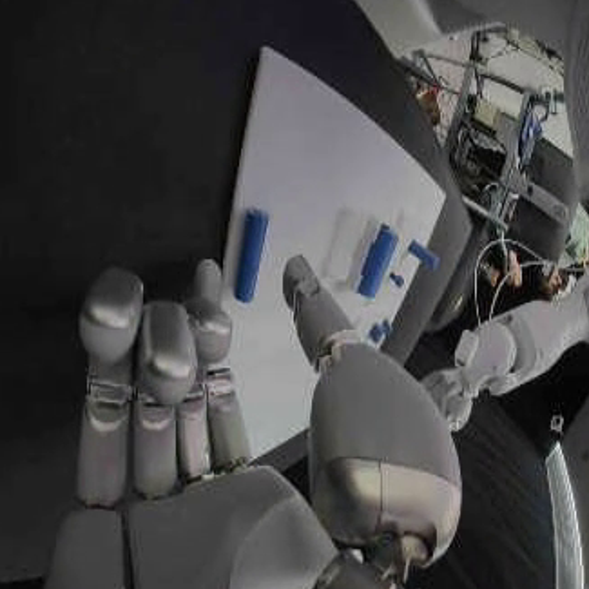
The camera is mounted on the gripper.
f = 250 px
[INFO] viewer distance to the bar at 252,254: 6 in
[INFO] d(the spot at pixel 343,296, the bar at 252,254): 6 in
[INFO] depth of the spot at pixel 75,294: 4 in
